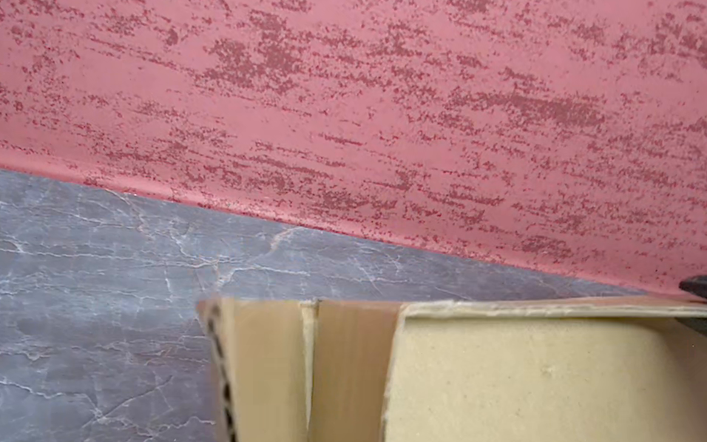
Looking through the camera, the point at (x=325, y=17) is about 15.3in away.
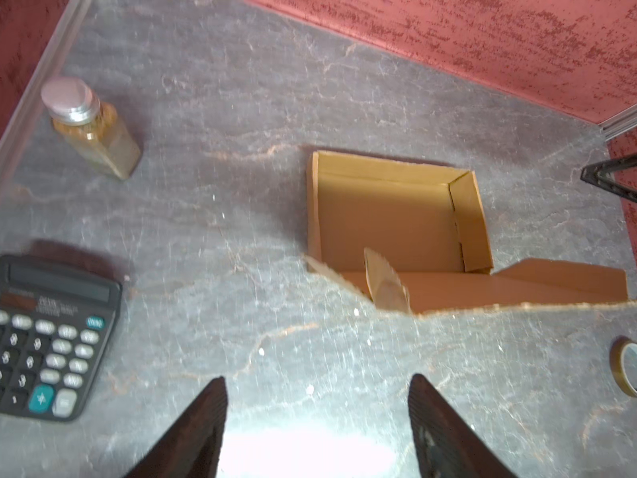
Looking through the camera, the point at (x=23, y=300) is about 11.1in away.
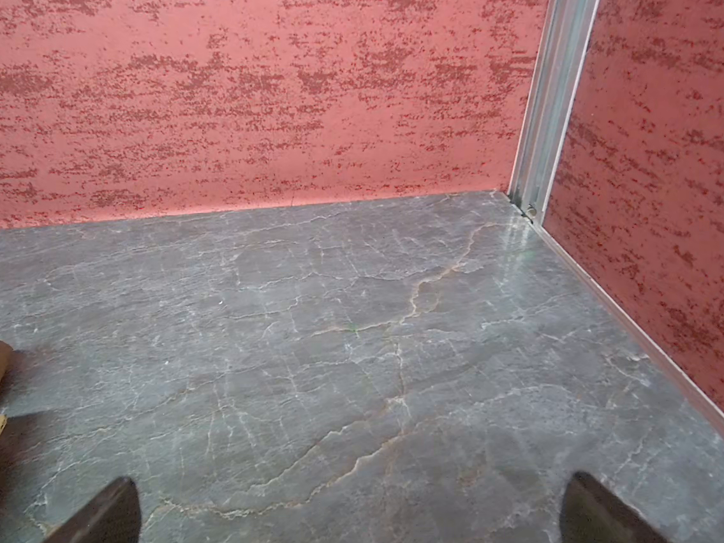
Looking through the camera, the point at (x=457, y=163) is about 19.6in away.
